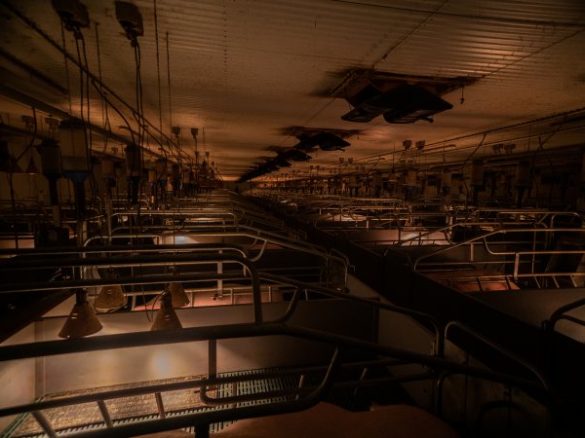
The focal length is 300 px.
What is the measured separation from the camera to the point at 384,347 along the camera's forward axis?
1.17m

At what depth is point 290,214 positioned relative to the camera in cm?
959

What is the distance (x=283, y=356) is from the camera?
343 centimetres

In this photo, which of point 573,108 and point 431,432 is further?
point 573,108

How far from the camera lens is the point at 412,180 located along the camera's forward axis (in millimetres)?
7336

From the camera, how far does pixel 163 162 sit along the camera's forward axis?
559cm

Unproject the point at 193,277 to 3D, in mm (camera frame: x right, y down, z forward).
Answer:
(-542, 324, 1680)

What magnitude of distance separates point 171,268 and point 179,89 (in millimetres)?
2660

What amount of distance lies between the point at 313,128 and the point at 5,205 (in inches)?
438

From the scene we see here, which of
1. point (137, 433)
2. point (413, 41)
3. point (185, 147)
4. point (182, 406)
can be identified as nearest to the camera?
point (137, 433)

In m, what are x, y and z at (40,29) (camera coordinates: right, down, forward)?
(-1.80, -1.36, 2.23)

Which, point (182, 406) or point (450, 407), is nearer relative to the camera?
point (450, 407)

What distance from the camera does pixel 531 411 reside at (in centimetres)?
163

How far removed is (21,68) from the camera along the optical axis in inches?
117

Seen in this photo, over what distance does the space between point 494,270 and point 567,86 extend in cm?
375

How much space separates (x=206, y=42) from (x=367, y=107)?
1445 mm

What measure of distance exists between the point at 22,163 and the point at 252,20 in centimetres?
1106

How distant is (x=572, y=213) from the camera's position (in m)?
3.53

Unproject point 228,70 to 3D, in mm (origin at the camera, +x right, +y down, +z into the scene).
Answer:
(-606, -1423, 2902)

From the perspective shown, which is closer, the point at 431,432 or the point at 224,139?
the point at 431,432

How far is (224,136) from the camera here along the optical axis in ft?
22.1

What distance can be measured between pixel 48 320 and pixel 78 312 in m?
1.63

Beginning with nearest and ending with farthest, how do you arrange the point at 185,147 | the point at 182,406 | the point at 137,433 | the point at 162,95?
the point at 137,433 < the point at 182,406 < the point at 162,95 < the point at 185,147
